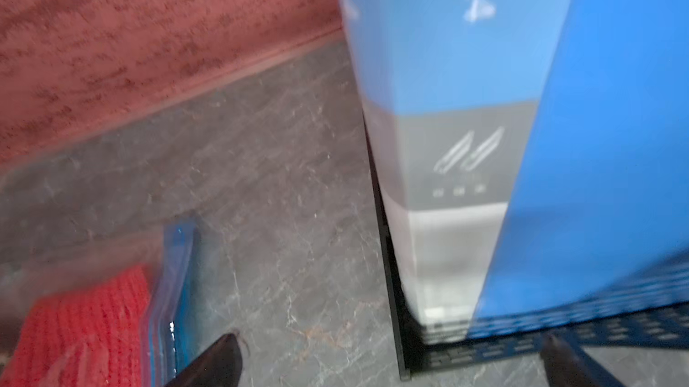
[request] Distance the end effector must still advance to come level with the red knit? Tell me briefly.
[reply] Estimated 92 mm.
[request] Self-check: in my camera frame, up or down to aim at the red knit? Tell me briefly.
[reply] Move down in the image.
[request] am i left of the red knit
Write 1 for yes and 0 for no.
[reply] 0
